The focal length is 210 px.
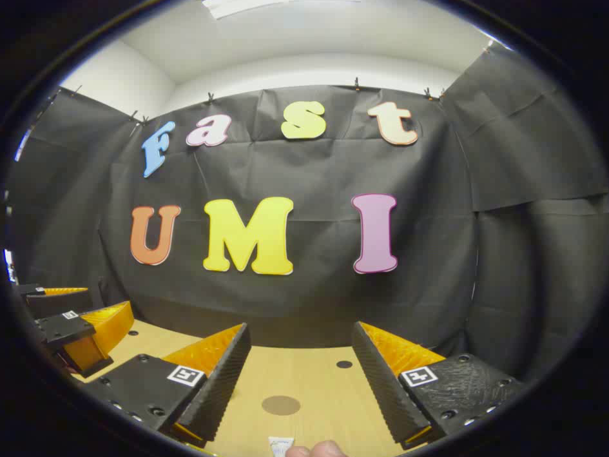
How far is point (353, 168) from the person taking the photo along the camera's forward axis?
727mm

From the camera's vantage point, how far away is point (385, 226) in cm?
66.0

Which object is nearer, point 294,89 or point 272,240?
point 272,240

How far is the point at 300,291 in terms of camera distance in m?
0.669

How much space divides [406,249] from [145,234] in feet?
3.505

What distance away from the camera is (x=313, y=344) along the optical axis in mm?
655

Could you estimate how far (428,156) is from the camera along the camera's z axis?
2.273ft

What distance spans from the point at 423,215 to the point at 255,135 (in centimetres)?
76.0

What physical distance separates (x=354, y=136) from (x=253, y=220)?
553mm

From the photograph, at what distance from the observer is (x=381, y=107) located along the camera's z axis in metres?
0.764

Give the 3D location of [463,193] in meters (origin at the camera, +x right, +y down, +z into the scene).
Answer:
(0.665, -0.172, 0.666)

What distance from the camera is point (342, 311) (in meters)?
0.657

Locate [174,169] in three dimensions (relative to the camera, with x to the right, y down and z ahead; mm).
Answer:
(-590, -311, 770)

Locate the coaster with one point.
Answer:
(281, 405)

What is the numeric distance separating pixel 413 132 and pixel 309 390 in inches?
44.83

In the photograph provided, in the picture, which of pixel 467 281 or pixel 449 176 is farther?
pixel 449 176

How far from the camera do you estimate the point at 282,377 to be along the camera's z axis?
45.5cm
